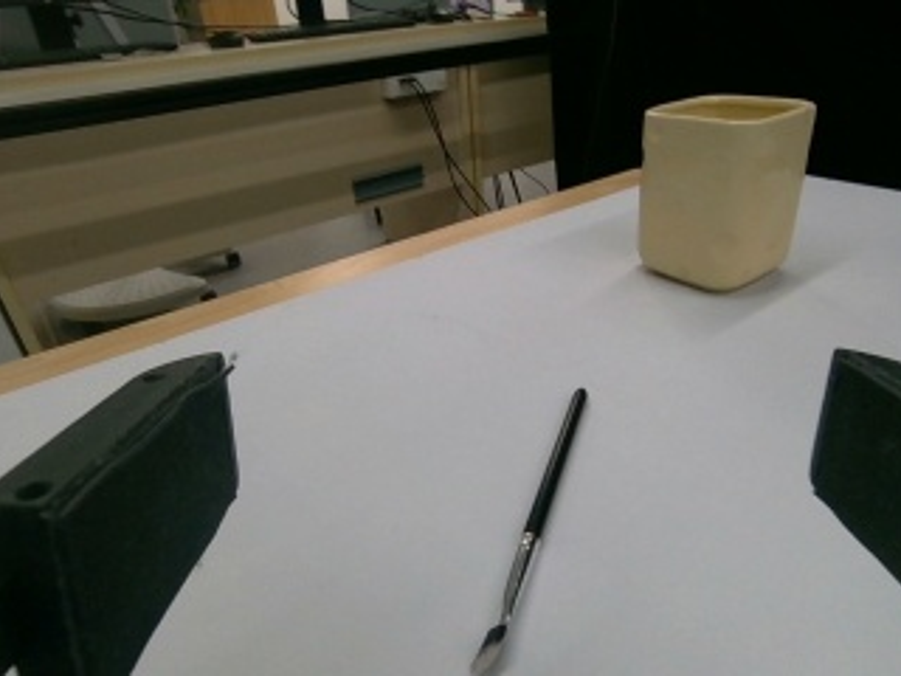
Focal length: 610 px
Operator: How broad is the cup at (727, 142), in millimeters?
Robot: Roughly 96 millimeters
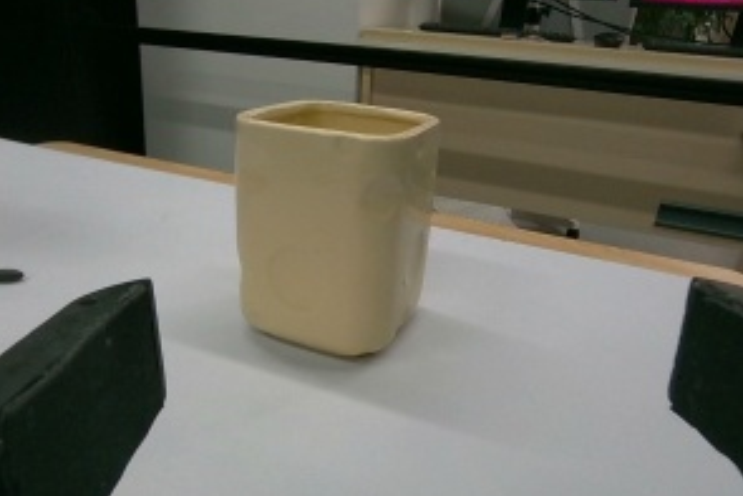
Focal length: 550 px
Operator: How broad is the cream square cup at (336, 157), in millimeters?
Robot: Roughly 91 millimeters
